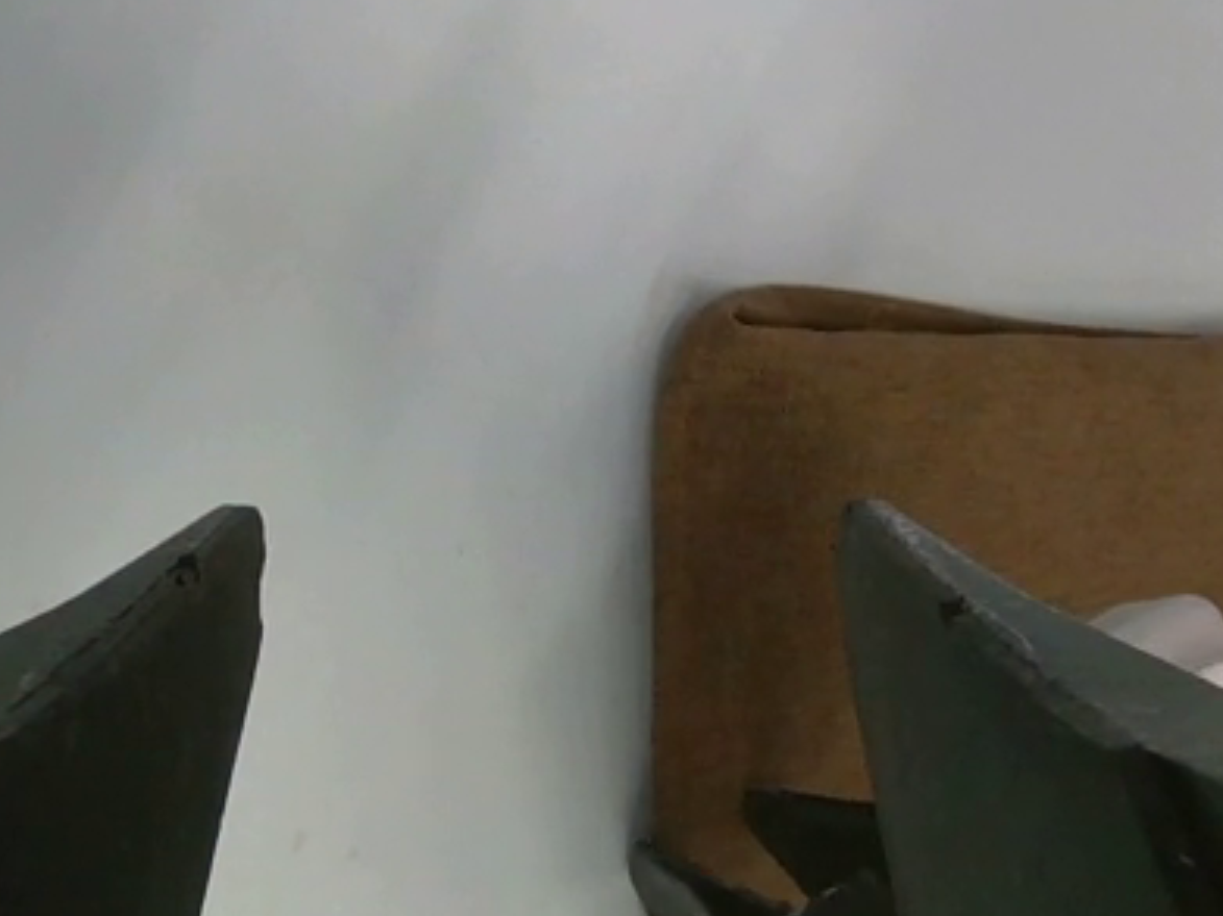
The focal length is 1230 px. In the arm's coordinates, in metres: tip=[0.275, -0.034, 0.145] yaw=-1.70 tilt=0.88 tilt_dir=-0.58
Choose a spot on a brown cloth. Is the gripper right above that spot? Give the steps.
Brown cloth: at (1096, 461)
Spot straight below the gripper: (254, 401)
Gap right in the picture ≈ 0.257 m
Gap up in the picture ≈ -0.034 m
Picture right, in the arm's axes = (cos(yaw), sin(yaw)) = (cos(-1.70), sin(-1.70)) = (-0.129, -0.992)
Picture up, in the arm's axes = (-sin(yaw), cos(yaw)) = (0.992, -0.129)
Move = gap right × picture right + gap up × picture up = 0.257 × (-0.129, -0.992) + (-0.034) × (0.992, -0.129) = (-0.067, -0.251) m
Goal = tip + move = (0.275, -0.034) + (-0.067, -0.251) = (0.208, -0.285) m
Distance to move = √((-0.067)² + (-0.251)²) = 0.260 m
Lined up (within 0.02 m)? 0.260 ≥ 0.02, so no
